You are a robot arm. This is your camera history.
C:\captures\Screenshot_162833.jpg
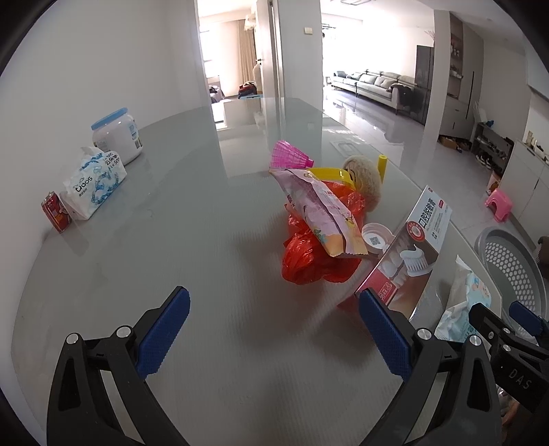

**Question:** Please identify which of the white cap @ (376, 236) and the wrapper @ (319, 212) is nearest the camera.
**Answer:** The wrapper

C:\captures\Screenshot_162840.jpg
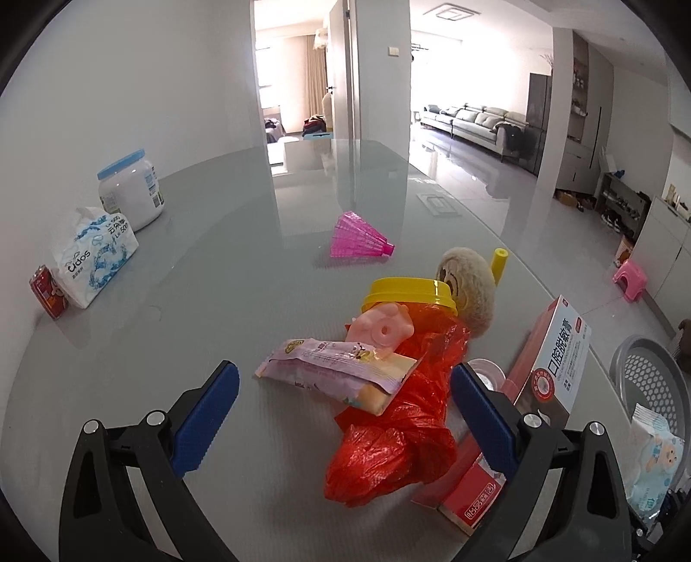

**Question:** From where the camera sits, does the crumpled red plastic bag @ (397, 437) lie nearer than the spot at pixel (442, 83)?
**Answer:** Yes

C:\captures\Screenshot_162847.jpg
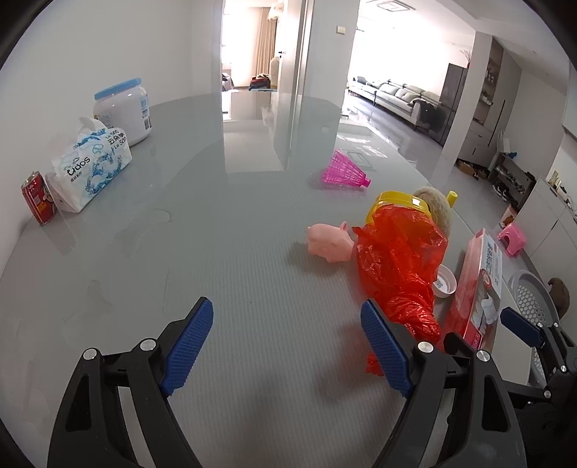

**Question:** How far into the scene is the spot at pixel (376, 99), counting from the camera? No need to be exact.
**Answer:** 177 inches

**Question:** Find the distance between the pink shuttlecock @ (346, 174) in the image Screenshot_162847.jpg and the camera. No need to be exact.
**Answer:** 12 inches

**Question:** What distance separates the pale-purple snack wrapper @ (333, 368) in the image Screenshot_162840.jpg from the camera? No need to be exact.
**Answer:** 5 inches

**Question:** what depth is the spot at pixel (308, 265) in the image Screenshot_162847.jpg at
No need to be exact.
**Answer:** 9 inches

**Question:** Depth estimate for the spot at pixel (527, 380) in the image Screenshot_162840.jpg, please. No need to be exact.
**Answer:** 5 inches

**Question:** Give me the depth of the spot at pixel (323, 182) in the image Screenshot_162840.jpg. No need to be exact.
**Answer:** 20 inches

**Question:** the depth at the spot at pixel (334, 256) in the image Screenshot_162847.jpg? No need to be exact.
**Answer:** 8 inches

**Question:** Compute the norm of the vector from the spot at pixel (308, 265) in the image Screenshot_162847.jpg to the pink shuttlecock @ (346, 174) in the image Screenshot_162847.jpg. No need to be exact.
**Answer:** 6 inches

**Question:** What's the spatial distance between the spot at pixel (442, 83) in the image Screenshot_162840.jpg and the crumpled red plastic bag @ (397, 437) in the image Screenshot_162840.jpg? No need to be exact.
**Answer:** 279 inches

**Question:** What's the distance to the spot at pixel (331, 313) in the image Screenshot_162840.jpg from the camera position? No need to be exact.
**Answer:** 10 inches

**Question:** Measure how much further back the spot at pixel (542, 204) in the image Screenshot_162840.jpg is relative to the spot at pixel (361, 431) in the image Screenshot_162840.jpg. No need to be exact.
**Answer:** 86 inches

